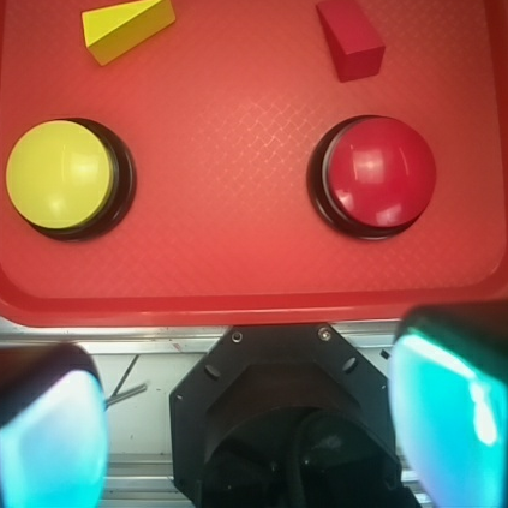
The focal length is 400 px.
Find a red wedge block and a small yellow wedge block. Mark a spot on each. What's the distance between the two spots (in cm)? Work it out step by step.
Red wedge block: at (351, 37), depth: about 26.9 cm
Small yellow wedge block: at (130, 28), depth: about 27.0 cm
Difference across the image: about 15.4 cm
Depth difference = 27.0 - 26.9 = 0.1 cm
Distance = sqrt(difference across the image^2 + depth difference^2) = sqrt(15.4^2 + 0.1^2) = 15.4 cm
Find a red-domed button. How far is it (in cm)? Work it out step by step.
Location: (378, 173)
Edges: (337, 133), (419, 215)
Apparent size = sqrt((419 - 337)^2 + (215 - 133)^2) = 116 px
Real size: about 7.6 cm
Depth = focal length * real size / apparent size = 400 * 7.6 / 116 = 26.2 cm
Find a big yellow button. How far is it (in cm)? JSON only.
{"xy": [60, 175], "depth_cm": 25.1}
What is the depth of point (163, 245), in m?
0.282
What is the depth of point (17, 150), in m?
0.253
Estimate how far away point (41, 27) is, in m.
0.287
